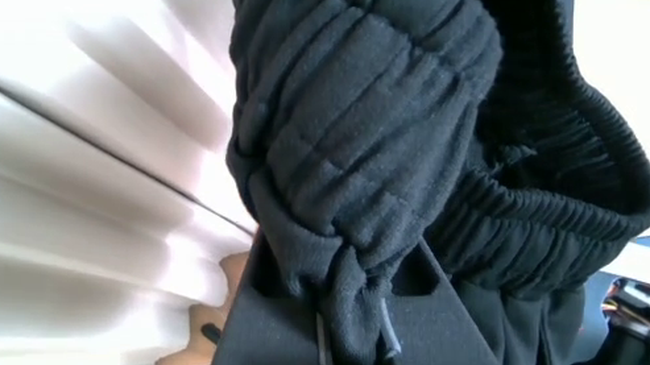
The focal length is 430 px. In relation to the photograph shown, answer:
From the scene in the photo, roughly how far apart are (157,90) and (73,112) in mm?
206

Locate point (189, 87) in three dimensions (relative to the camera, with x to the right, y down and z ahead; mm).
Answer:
(-287, -200, 892)

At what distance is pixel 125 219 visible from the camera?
36.91 inches

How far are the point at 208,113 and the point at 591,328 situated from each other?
37.61 inches

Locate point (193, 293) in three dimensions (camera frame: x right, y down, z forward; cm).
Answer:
(-38.0, 32.0, 121.2)

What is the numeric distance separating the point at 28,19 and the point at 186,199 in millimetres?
526

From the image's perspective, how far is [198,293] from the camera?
4.048ft

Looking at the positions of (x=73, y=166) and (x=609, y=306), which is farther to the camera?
(x=609, y=306)

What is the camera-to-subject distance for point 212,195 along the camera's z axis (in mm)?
1139

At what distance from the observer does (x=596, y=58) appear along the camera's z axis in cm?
141.3

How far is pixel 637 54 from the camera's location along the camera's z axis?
4.557 ft

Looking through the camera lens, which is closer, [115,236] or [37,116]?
[37,116]

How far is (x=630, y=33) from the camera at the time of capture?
1.417 meters

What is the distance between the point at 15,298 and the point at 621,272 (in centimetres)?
122.5

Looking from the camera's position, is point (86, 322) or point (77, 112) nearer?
point (77, 112)

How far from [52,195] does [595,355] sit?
44.33 inches

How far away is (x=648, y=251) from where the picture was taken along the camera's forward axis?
96.0 cm

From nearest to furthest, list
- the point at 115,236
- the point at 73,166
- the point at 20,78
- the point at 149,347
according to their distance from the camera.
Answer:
the point at 20,78 → the point at 73,166 → the point at 115,236 → the point at 149,347

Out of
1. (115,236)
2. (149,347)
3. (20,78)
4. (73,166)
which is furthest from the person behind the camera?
(149,347)

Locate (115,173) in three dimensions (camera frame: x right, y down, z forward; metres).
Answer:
(-0.406, -0.018, 0.805)

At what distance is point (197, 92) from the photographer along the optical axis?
91.4 centimetres

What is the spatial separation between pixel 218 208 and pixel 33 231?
0.508 metres

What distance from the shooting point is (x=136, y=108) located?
844 millimetres
